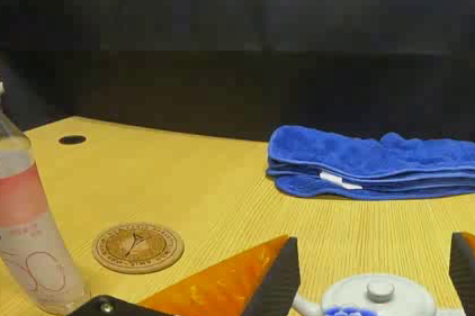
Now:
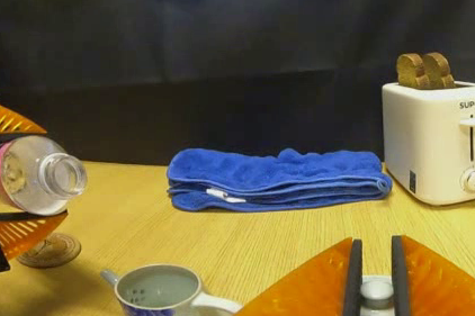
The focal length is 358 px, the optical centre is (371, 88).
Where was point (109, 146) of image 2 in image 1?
[188, 117]
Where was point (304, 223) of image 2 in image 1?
[430, 214]
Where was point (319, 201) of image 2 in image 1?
[437, 191]
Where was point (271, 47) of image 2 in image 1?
[387, 27]
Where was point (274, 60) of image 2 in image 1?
[388, 40]
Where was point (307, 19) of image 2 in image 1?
[427, 2]
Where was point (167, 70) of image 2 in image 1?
[268, 39]
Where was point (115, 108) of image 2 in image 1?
[200, 75]
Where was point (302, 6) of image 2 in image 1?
out of view
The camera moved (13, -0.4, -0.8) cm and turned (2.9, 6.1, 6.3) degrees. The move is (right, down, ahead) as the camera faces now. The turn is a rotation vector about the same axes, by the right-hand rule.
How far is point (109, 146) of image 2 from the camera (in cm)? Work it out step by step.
Match in image 1: (188, 117)
Lens distortion: too large to triangulate
Depth: about 58.9 cm
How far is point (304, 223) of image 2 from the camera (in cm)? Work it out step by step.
Match in image 1: (430, 214)
Lens distortion: too large to triangulate
Depth: about 40.0 cm
